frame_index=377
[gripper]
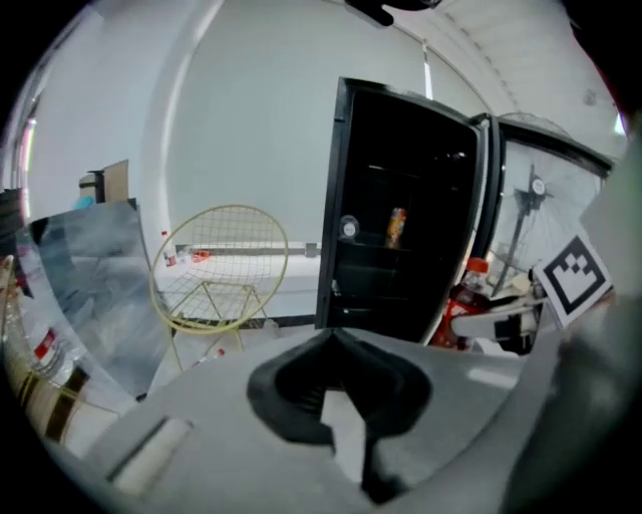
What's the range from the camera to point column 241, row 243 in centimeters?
85 cm.
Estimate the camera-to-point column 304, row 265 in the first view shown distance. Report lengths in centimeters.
89 cm.
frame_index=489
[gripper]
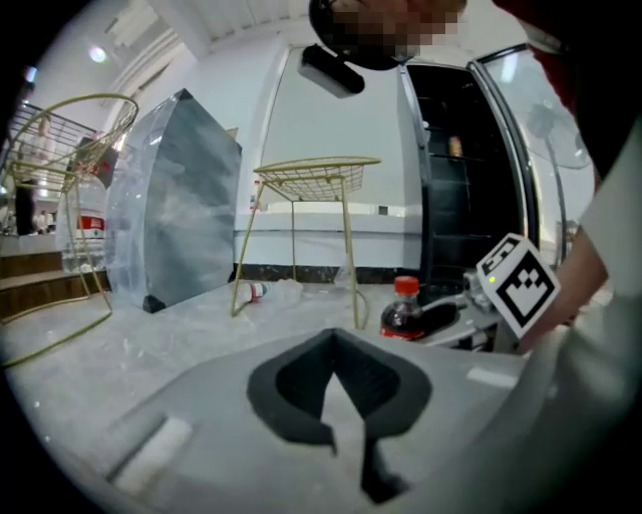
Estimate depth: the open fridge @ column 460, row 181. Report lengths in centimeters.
57 cm.
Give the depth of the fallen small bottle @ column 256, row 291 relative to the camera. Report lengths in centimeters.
51 cm.
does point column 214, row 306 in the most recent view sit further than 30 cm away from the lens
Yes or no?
Yes.
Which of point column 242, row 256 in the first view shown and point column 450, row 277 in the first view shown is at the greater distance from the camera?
Point column 242, row 256 in the first view shown.
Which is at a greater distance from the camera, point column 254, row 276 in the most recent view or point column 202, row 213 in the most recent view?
Point column 254, row 276 in the most recent view.
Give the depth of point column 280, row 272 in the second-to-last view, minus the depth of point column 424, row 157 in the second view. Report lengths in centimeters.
41 cm.
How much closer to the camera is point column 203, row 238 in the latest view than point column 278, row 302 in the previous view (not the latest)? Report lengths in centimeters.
28 cm.
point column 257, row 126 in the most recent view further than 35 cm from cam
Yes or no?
Yes.
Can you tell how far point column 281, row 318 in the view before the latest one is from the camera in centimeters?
88 cm.
